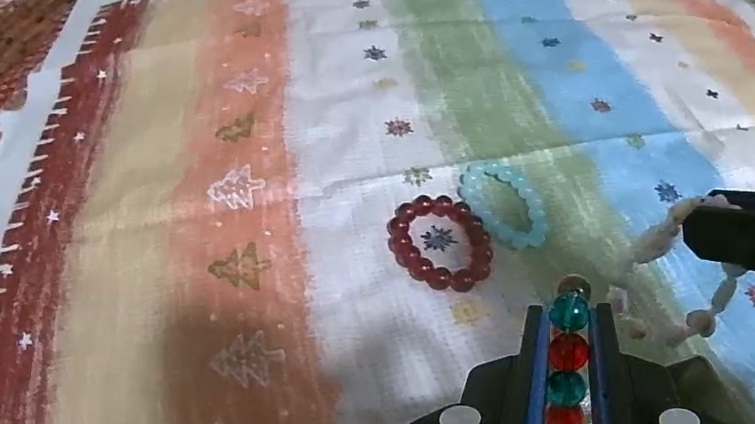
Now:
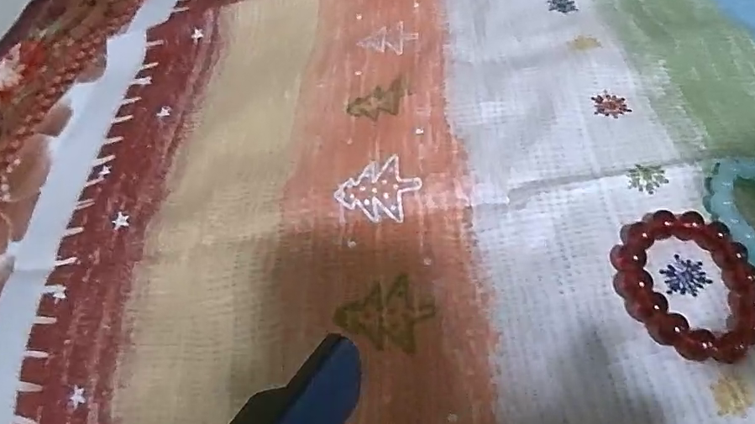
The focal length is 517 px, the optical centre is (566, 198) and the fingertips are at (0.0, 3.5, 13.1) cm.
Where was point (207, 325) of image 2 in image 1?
[122, 282]
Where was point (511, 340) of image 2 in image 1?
[319, 280]
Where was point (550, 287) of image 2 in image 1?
[346, 247]
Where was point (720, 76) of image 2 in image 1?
[489, 103]
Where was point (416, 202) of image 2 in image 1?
[262, 196]
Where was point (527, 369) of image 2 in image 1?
[329, 297]
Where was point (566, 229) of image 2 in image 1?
[359, 211]
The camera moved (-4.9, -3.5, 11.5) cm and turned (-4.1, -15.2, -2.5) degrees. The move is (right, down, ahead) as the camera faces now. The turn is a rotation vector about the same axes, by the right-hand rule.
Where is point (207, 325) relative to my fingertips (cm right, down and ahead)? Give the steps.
In image 1: (122, 282)
Lens distortion: too large to triangulate
Estimated depth ≈ 18.5 cm
Right of the camera ≈ -16.1 cm
Down from the camera ≈ 5.7 cm
Offset = (right, down, depth) − fingertips = (-16.1, 5.7, 18.5) − (0.0, 3.5, 13.1) = (-16.1, 2.2, 5.4) cm
If I closed now, would that point be between the fingertips? no
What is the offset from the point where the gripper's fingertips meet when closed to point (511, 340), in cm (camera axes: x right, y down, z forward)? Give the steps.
In image 1: (319, 280)
Lens distortion: large, but it has little effect on this depth
With the camera's turn undone = (319, 280) rotated by (4.1, 15.2, 2.5) degrees = (471, 230)
Disparity in y = 230 − 340 = -110 px
Pixels from centre = 230 − 198 = 32 px
Depth = (focal length × move down − pixels from centre × move ahead) / disparity = (517 × (-3.5) − 32 × 11.5) / (-110) = (-1809.5 − 368) / (-110) = -2177.5 / (-110) = 19.8 cm
Right of the camera ≈ -2.2 cm
Down from the camera ≈ 5.6 cm
Offset = (right, down, depth) − fingertips = (-2.2, 5.6, 19.8) − (0.0, 3.5, 13.1) = (-2.2, 2.1, 6.7) cm
If I closed now, would that point be between the fingertips? no
